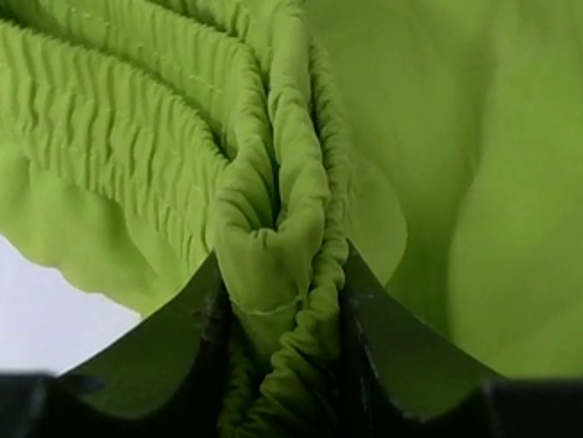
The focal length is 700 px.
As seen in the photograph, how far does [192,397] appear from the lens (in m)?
0.07

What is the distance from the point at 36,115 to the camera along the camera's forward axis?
17.4 centimetres

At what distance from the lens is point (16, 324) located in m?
0.45

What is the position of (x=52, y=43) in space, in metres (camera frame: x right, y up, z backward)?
(-0.057, 0.042, -0.166)

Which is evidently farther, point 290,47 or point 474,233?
point 474,233

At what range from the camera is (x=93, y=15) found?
0.17 metres

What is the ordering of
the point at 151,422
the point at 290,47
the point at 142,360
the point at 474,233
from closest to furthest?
the point at 151,422 → the point at 142,360 → the point at 290,47 → the point at 474,233

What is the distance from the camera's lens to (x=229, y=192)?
11.8 centimetres

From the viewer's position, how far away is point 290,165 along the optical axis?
0.12m

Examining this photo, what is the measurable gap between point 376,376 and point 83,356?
364 mm

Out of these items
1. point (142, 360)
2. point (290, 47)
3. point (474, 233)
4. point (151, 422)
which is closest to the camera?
point (151, 422)

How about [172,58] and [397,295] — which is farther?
[397,295]

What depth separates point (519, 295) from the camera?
248mm

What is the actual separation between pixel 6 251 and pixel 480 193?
0.34 meters

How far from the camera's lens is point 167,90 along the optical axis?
0.16m

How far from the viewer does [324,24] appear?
0.32m

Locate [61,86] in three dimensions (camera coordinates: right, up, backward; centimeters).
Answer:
(-5.6, 3.3, -17.0)

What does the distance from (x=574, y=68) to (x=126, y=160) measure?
0.547 ft

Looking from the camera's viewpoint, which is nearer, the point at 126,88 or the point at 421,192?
the point at 126,88

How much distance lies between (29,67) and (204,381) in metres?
0.12

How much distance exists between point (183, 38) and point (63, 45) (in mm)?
30

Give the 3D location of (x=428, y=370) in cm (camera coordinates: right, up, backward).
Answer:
(1.5, -1.7, -8.0)

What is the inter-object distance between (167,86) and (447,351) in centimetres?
10.4
